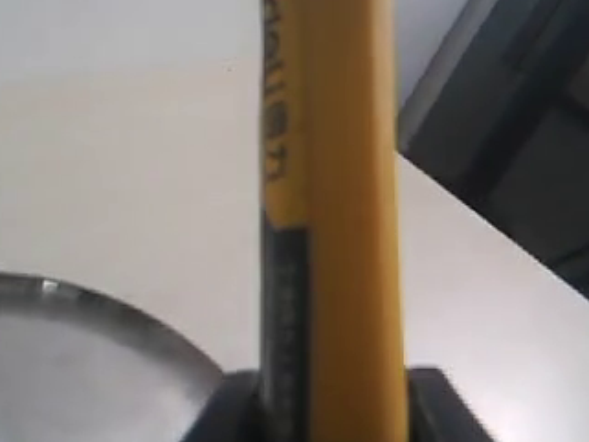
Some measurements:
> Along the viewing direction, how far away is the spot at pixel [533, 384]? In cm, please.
72.7
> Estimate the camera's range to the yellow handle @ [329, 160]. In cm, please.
8.6
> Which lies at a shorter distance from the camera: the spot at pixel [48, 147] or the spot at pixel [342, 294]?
spot at pixel [342, 294]
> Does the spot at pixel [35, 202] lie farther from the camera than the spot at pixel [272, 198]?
Yes.
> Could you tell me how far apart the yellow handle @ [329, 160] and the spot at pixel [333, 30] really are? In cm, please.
1.3
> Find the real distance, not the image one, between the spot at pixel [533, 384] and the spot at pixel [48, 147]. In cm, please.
42.1
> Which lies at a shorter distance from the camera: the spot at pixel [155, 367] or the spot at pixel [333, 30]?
spot at pixel [333, 30]
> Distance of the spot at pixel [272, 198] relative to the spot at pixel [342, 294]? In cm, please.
1.2
